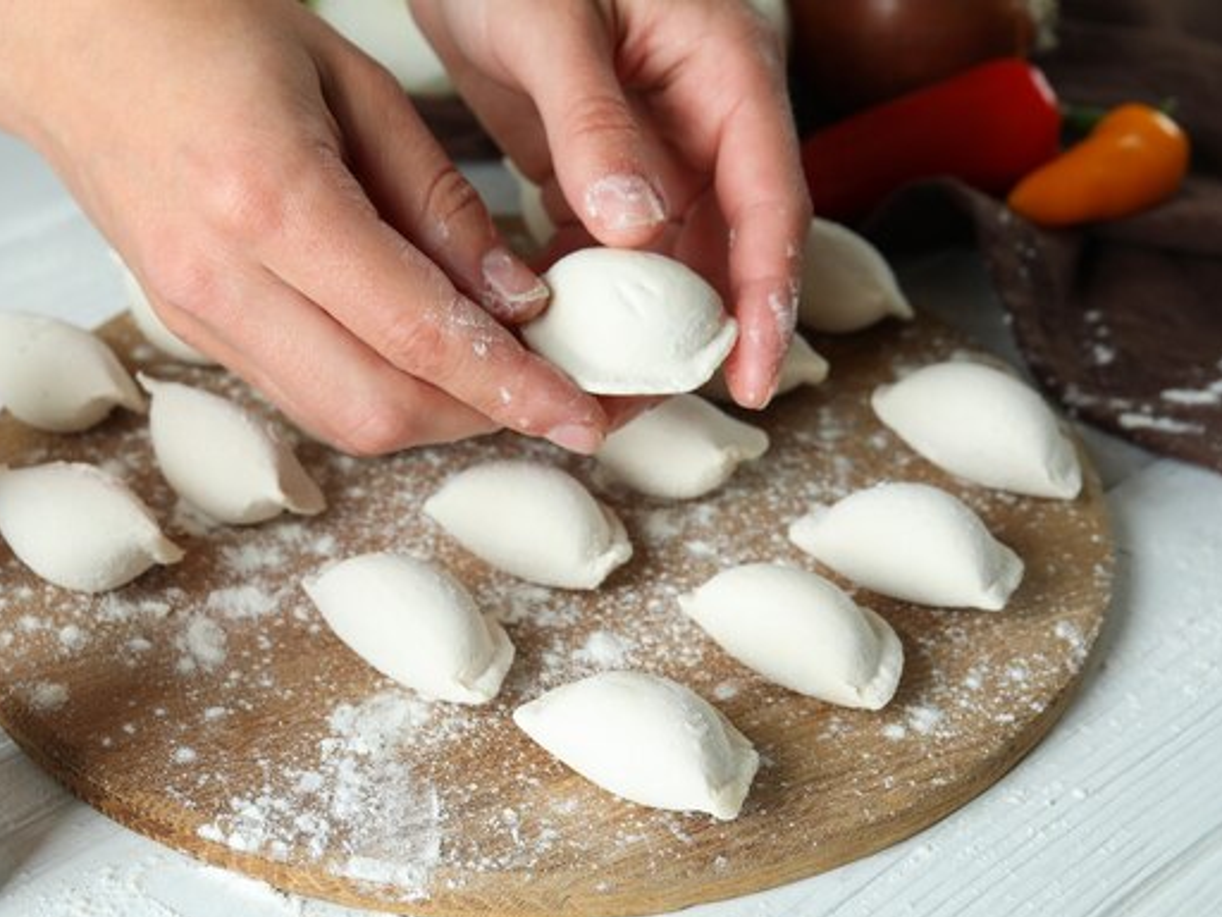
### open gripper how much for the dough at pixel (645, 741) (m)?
0.030 m wide.

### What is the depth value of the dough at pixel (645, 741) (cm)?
Approximately 69.0 cm.

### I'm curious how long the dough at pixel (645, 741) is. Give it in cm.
It's about 5.7 cm long.

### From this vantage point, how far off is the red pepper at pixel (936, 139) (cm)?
97.0 cm, roughly.

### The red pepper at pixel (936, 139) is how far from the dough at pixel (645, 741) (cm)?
35.0 cm or so.

